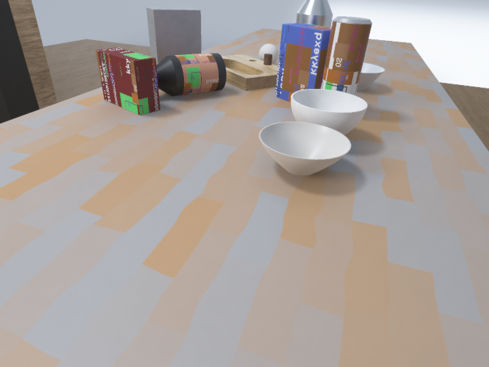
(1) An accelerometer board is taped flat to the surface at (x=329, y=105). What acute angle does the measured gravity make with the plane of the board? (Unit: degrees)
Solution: 24 deg
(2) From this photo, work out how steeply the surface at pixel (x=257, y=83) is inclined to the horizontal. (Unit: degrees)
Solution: 90 deg
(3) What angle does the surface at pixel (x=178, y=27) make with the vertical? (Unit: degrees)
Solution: 0 deg
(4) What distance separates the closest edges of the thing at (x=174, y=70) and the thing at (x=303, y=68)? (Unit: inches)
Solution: 3.4 in
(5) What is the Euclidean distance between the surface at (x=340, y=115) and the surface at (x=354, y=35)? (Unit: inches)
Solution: 5.6 in
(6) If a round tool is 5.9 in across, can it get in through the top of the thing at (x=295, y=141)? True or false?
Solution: False
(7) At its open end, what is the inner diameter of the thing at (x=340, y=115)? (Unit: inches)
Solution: 3.5 in
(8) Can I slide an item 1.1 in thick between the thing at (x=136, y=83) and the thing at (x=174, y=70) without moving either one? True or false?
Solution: False
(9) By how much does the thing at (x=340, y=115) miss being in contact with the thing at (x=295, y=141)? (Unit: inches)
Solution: 0.3 in
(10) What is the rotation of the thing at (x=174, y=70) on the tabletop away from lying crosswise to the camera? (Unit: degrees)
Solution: 32 deg
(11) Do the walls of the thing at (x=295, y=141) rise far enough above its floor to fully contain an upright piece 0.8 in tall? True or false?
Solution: True
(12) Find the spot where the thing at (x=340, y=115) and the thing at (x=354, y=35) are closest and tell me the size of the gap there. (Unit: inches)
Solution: 1.4 in
